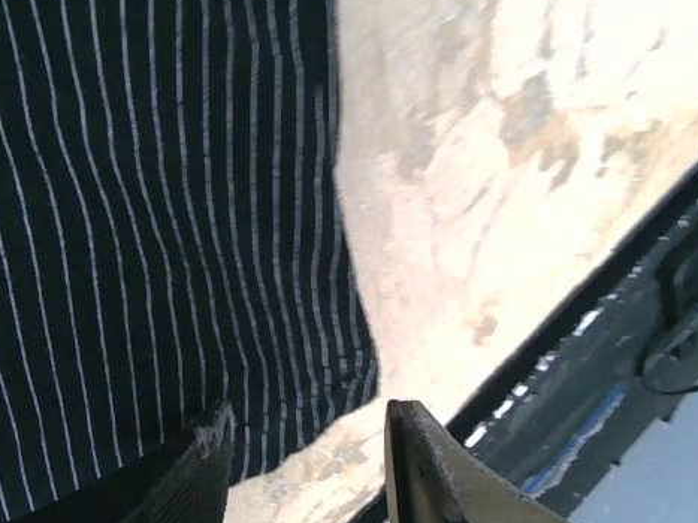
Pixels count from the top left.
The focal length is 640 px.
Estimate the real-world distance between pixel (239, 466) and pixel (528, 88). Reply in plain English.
roughly 0.14 metres

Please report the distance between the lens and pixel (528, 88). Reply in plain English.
0.20 metres or so.

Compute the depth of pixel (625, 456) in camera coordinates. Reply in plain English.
Looks like 0.33 metres.

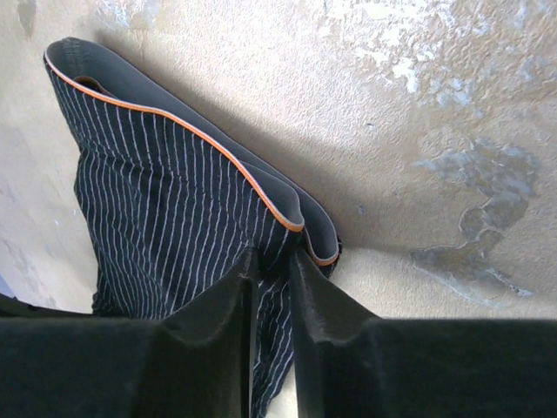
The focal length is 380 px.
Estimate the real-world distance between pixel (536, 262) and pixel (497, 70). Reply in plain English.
roughly 0.06 metres

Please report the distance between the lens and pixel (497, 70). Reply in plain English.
0.09 metres or so.

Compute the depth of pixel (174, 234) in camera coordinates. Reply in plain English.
Looks like 0.20 metres.

